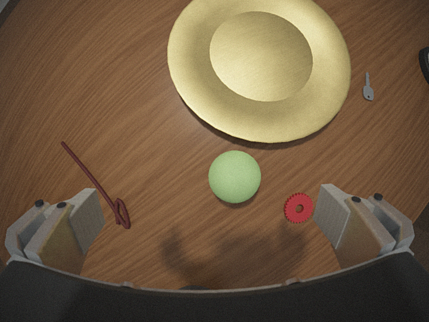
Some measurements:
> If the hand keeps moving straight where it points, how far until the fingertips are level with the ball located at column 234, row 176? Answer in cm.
9.3 cm.
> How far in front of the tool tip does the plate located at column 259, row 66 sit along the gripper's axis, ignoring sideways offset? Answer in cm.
17.6 cm.
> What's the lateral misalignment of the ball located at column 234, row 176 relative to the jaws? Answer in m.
Right by 0.025 m.
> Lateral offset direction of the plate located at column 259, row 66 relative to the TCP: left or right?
Right.
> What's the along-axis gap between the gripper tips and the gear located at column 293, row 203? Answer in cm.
12.0 cm.
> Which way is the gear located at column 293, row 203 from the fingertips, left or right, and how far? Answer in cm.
Right by 10.6 cm.
